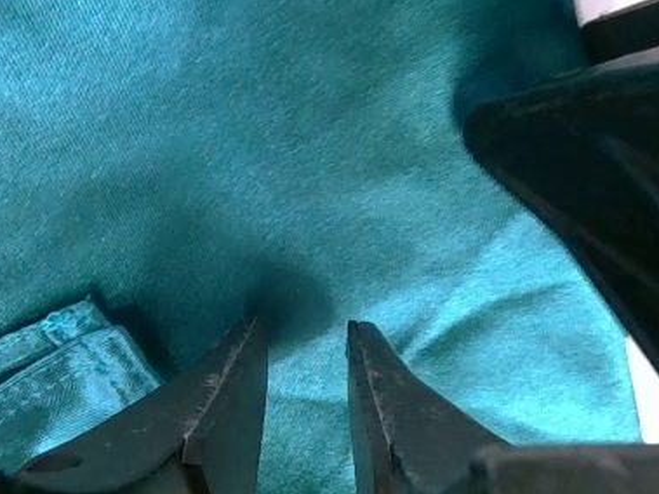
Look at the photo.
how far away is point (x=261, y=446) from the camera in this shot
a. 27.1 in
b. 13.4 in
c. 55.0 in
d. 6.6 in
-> d. 6.6 in
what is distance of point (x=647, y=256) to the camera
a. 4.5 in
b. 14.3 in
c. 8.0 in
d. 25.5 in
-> a. 4.5 in
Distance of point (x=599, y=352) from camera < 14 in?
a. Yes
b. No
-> a. Yes
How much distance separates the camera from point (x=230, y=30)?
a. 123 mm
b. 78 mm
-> a. 123 mm
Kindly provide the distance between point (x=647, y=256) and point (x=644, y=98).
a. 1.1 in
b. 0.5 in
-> a. 1.1 in
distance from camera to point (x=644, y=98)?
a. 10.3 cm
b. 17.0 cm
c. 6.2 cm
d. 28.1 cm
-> a. 10.3 cm
